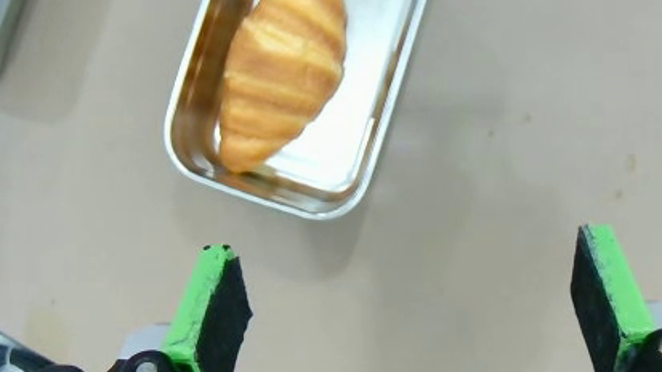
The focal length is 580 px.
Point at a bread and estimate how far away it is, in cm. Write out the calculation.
Location: (286, 55)
Opposite edges: (237, 30), (324, 103)
Size in the image = sqrt((324 - 237)^2 + (103 - 30)^2) = 114 px
Real size: about 7.0 cm
Distance = focal length * real size / size in the image = 580 * 7.0 / 114 = 35.6 cm
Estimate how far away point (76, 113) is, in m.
0.388
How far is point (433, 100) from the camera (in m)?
0.382
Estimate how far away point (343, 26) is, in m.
0.365
